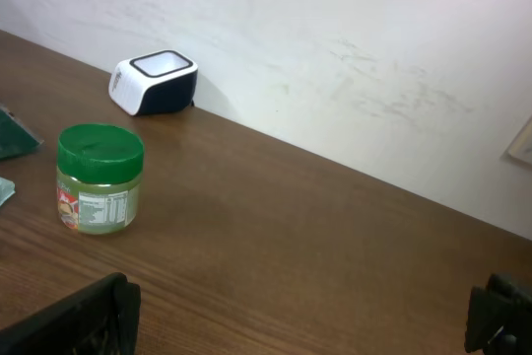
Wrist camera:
If you flipped this picture across its vertical axis, on which side of the green packet @ <5, 139> would the jar be: right or left?
1) right
2) left
2
Suppose a camera move to centre the jar is too large. Which side of centre will the jar end up on, left or right?
1) left
2) right
2
Suppose the image is cut in two down the middle and only the left piece is saved. Is the green packet @ <5, 139> in the saved piece?
1) yes
2) no
1
